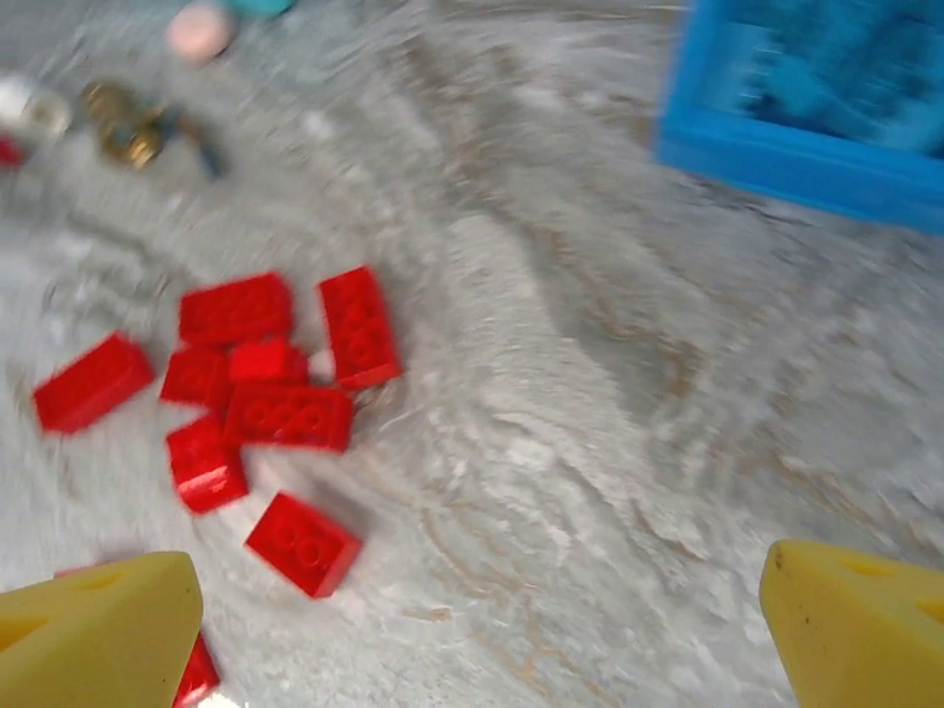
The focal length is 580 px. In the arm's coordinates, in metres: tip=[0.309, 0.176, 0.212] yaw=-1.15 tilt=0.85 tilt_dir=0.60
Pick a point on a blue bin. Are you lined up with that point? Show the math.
Blue bin: pixel (797, 140)
Going straight down, the gripper lands at: (564, 585)
Error right in the image ≈ 0.125 m
Error up in the image ≈ 0.185 m
Image right, in the arm's axes = (cos(yaw), sin(yaw)) = (cos(-1.15), sin(-1.15)) = (0.408, -0.913)
Image up, in the arm's axes = (-sin(yaw), cos(yaw)) = (0.913, 0.408)
Move = error right × image right + error up × image up = 0.125 × (0.408, -0.913) + 0.185 × (0.913, 0.408) = (0.220, -0.039) m
New position = tip + move = (0.309, 0.176) + (0.220, -0.039) = (0.529, 0.137) m
Length of the move = √(0.220² + (-0.039)²) = 0.223 m
Lined up (within 0.02 m)? 0.223 ≥ 0.02, so no
